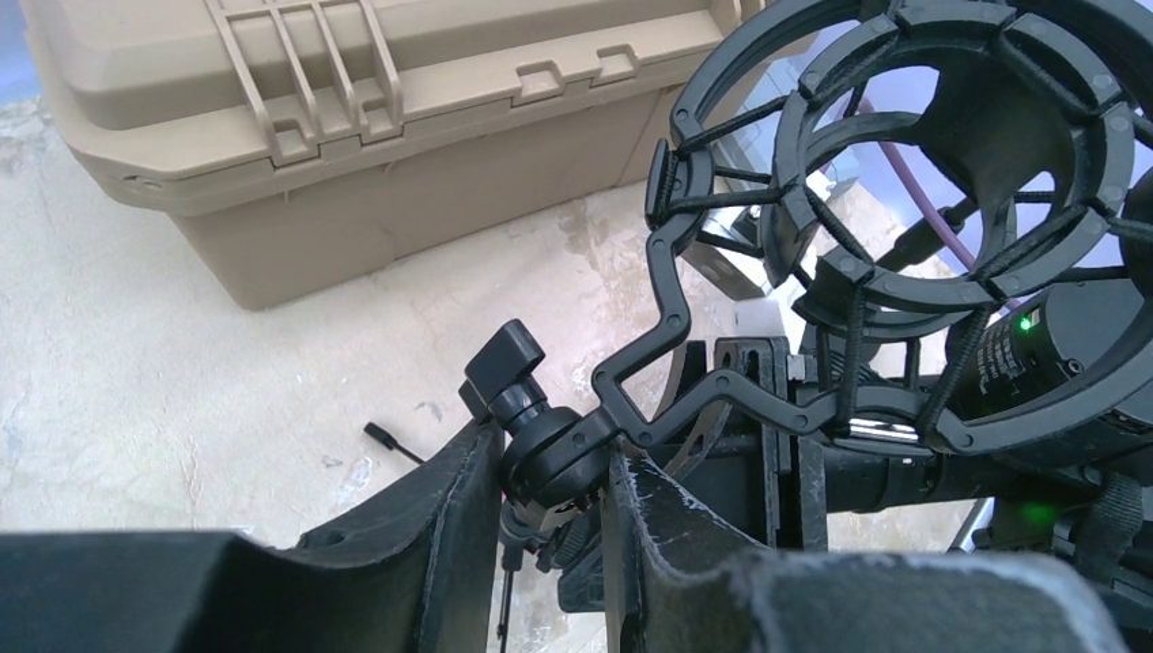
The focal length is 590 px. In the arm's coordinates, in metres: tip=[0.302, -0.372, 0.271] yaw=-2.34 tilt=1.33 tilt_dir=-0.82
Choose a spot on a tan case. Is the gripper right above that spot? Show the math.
Tan case: pixel (337, 129)
Spot straight below the gripper: (554, 427)
Gap right in the picture ≈ -0.089 m
Gap up in the picture ≈ 0.146 m
Picture right, in the arm's axes = (cos(yaw), sin(yaw)) = (cos(-2.34), sin(-2.34)) = (-0.696, -0.718)
Picture up, in the arm's axes = (-sin(yaw), cos(yaw)) = (0.718, -0.696)
Move = gap right × picture right + gap up × picture up = -0.089 × (-0.696, -0.718) + 0.146 × (0.718, -0.696) = (0.167, -0.038) m
New position = tip + move = (0.302, -0.372) + (0.167, -0.038) = (0.469, -0.410) m
Distance to move = √(0.167² + (-0.038)²) = 0.171 m
Lined up (within 0.02 m)? 0.171 ≥ 0.02, so no
